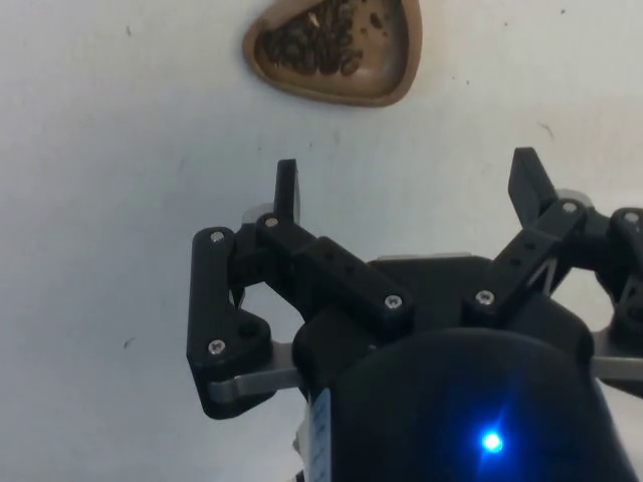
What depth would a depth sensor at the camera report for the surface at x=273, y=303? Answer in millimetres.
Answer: 472 millimeters
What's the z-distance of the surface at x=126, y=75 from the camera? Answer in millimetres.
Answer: 360 millimeters
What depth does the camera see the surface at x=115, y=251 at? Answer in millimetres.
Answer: 437 millimeters
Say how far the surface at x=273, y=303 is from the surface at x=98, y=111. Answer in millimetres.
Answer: 187 millimeters
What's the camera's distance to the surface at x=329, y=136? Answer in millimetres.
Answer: 387 millimeters
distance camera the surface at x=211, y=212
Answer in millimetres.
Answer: 420 millimeters
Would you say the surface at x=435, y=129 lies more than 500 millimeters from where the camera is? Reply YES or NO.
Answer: NO
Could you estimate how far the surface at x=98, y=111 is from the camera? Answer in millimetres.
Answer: 373 millimeters
